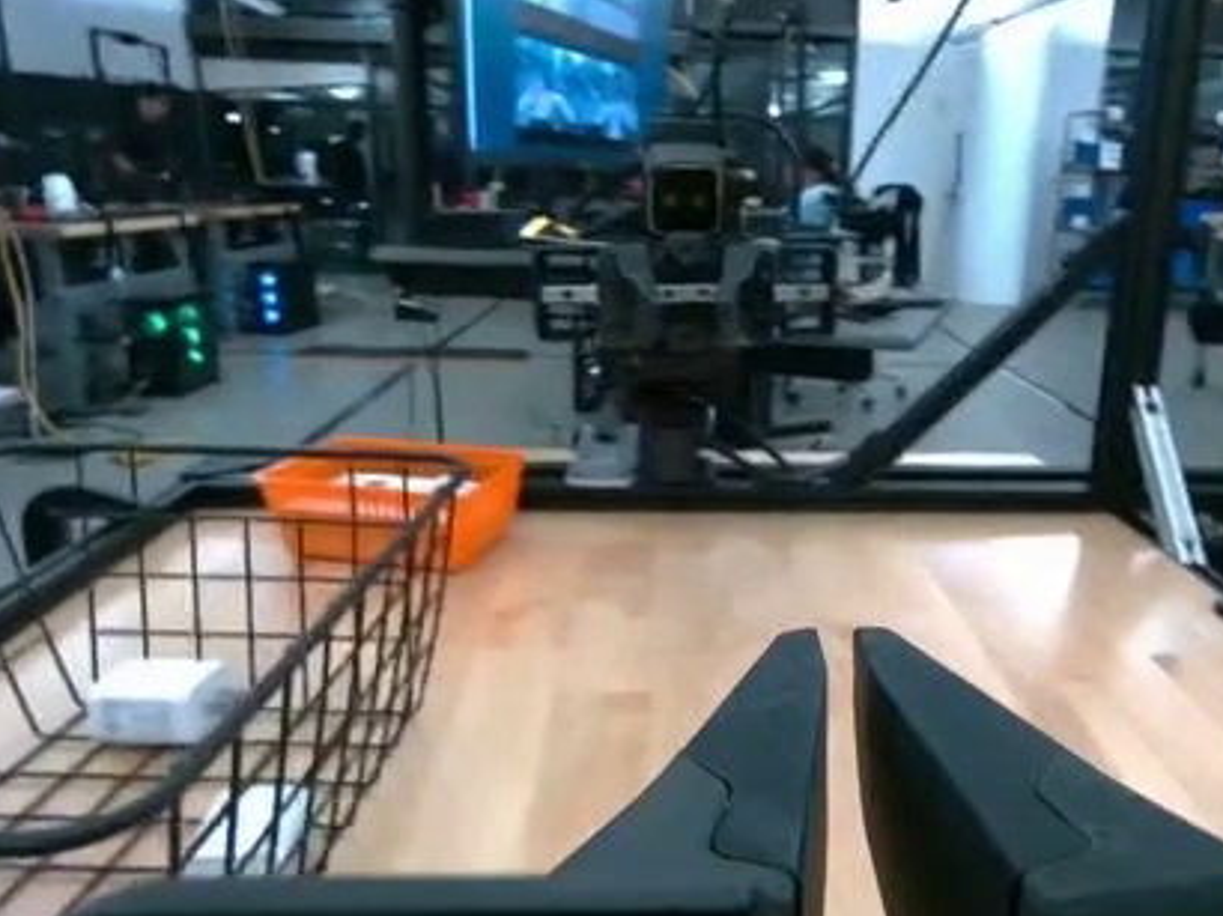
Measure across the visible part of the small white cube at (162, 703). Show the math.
Actual span ≈ 3.7 cm
Edge pixels: (162, 660), (162, 744)
Apparent span = 744 - 660 = 84 px
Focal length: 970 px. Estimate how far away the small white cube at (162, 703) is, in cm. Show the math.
Distance = focal length × actual span / apparent span = 970 × 3.7 / 84 = 42.7 cm
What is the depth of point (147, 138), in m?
4.374
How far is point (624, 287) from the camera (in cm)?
56.5
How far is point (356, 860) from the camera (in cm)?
35.2
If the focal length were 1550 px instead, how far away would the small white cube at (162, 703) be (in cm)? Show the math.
Distance = focal length × actual span / apparent span = 1550 × 3.7 / 84 = 68.3 cm
